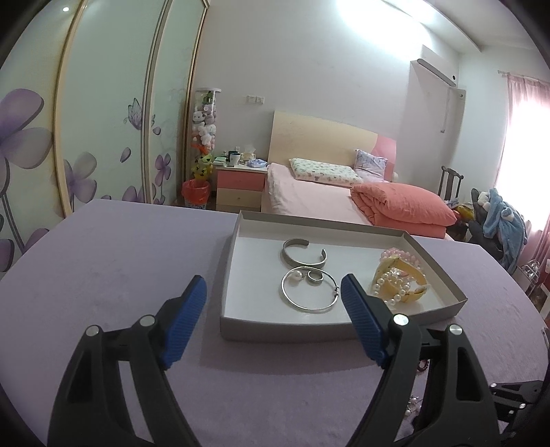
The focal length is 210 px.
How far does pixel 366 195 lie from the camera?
141.5 centimetres

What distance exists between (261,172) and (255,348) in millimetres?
1801

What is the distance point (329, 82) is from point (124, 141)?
1992 mm

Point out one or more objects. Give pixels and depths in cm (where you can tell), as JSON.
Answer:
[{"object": "silver cuff", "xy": [304, 253], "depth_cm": 31.3}, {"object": "bed", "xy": [327, 203], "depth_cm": 141.7}, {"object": "grey tray", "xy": [285, 330], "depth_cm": 16.2}, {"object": "pearl strand", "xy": [400, 287]}]

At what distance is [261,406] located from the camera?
0.387ft

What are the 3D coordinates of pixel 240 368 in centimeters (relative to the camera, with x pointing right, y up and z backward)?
(-2.9, -12.1, -14.7)

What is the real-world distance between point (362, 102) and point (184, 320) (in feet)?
8.356

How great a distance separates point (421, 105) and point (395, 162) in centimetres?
93.0

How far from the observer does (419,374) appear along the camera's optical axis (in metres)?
0.138

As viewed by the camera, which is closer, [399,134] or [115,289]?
[115,289]

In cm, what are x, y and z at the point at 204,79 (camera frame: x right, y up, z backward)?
(-71.6, 148.5, -170.4)

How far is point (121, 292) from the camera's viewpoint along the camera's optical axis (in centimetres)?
18.5

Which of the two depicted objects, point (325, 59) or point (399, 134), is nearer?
point (325, 59)

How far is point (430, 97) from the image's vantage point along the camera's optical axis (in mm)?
1863

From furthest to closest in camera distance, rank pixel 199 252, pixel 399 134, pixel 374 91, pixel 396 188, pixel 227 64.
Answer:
pixel 399 134, pixel 374 91, pixel 227 64, pixel 396 188, pixel 199 252

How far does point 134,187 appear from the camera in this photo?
1.154m

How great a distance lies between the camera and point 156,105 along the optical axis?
3.813 feet

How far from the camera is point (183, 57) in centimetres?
131.6
